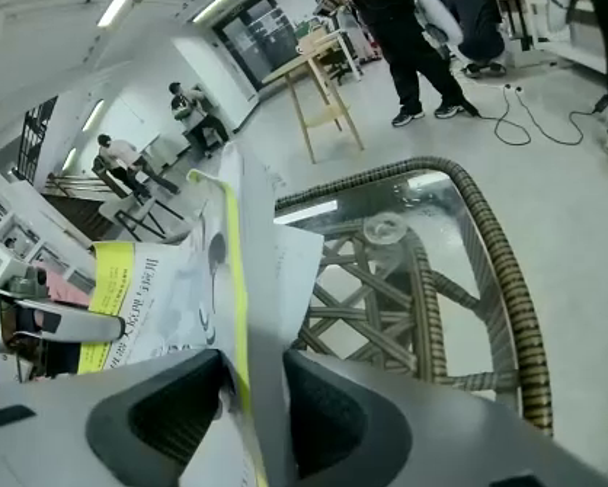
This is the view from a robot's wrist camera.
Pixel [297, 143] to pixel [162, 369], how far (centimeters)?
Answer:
About 239.3 cm.
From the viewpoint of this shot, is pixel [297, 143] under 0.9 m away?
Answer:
No.
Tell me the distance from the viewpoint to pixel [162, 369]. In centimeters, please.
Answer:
About 6.4 cm.
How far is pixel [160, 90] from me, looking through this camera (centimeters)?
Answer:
About 344.2 cm.
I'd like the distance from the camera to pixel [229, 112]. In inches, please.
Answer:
About 159.7 in.
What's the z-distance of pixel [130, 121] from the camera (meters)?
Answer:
About 3.789 m.
